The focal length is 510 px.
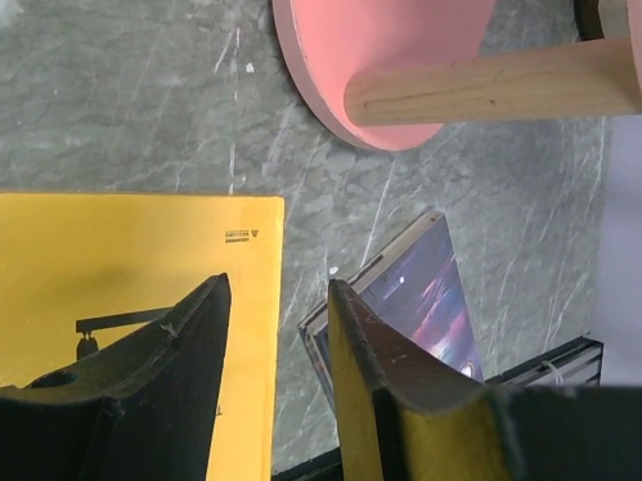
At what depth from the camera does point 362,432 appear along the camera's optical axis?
0.08 meters

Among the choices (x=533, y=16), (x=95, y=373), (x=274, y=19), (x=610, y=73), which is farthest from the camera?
(x=533, y=16)

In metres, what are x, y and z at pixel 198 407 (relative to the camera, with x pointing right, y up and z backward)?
(-0.026, -0.035, -0.107)

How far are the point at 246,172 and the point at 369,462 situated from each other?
23.1cm

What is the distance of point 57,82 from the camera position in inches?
8.24

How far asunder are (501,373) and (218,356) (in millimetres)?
478

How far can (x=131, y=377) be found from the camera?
7.5 cm

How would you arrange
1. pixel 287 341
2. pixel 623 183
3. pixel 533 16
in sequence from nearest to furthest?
pixel 287 341 → pixel 533 16 → pixel 623 183

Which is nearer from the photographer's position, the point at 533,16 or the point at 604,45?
the point at 604,45

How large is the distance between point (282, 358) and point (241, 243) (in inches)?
3.60

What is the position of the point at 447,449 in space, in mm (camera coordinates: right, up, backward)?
(11, -19, -46)

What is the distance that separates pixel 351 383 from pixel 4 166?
0.18 meters

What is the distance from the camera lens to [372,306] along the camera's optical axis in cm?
34.7

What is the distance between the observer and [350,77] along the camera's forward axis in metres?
0.29

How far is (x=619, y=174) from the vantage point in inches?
27.88

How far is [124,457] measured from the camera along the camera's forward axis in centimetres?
6.2

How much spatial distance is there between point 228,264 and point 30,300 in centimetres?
9.7

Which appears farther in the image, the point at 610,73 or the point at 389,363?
the point at 610,73

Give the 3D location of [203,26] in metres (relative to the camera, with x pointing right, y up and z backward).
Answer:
(-0.060, 0.110, -0.253)

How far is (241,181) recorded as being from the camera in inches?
11.10

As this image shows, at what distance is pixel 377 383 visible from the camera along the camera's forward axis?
0.07 meters

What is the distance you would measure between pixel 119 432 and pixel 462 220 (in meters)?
0.42
